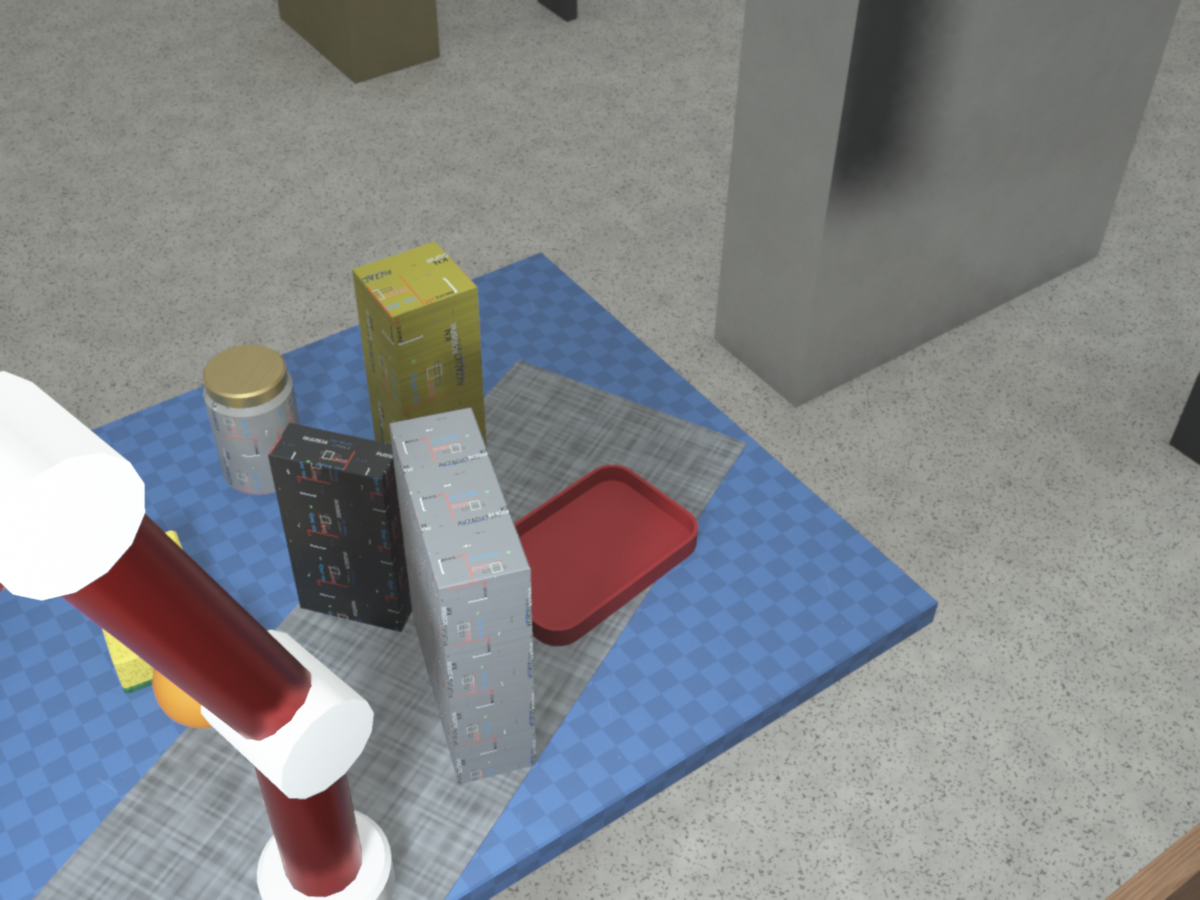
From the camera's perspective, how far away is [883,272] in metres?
2.312

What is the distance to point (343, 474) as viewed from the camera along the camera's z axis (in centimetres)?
95.5

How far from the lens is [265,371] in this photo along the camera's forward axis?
1113mm

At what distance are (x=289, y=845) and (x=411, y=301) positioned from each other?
416 mm

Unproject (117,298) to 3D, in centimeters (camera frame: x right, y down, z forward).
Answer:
(-91.7, -28.8, 260.0)

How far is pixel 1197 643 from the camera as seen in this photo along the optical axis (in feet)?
6.696

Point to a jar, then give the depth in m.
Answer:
(248,412), 1.103 m

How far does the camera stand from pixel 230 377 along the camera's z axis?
3.631 ft

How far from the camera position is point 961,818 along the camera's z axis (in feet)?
5.976

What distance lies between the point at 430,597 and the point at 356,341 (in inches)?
19.61

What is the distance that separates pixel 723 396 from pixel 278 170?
3.784 feet

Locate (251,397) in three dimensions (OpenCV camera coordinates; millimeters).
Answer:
(-279, -42, 1094)

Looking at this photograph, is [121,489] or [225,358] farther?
[225,358]

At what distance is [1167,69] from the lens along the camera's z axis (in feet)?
10.864

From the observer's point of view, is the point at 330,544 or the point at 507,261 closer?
the point at 330,544

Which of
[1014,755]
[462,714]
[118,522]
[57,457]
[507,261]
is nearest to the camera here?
[57,457]

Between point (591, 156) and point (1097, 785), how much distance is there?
5.643ft

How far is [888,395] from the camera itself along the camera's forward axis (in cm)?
243.4
